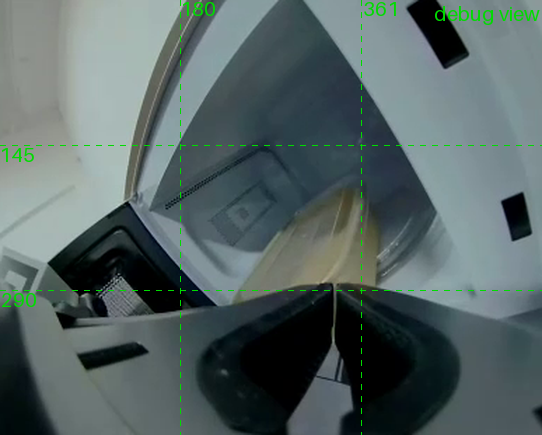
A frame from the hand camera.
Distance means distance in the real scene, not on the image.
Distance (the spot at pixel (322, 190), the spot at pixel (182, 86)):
36 cm.
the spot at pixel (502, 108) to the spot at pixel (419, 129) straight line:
3 cm.
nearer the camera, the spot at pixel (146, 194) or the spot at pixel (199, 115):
The spot at pixel (199, 115).
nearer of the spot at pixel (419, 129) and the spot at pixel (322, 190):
The spot at pixel (419, 129).
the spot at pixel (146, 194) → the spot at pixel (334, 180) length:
32 cm.
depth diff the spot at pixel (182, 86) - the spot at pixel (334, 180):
-29 cm.
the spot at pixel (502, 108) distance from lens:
3 cm.
